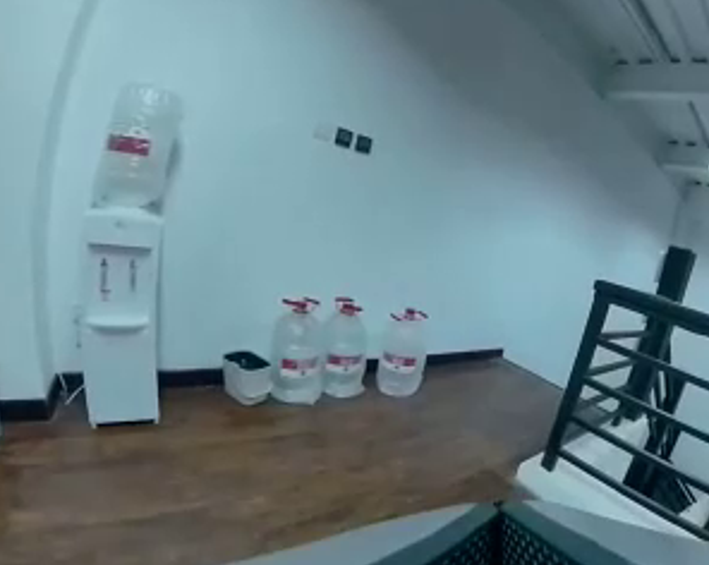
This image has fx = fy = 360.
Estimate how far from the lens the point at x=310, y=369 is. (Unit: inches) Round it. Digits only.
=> 74
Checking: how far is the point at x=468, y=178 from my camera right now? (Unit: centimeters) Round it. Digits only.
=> 226
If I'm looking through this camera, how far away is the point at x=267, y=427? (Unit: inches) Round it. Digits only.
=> 69
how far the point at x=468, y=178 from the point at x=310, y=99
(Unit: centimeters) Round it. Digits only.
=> 108
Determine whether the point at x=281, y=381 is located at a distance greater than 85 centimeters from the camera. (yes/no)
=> Yes
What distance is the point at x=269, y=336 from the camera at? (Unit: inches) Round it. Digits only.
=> 79
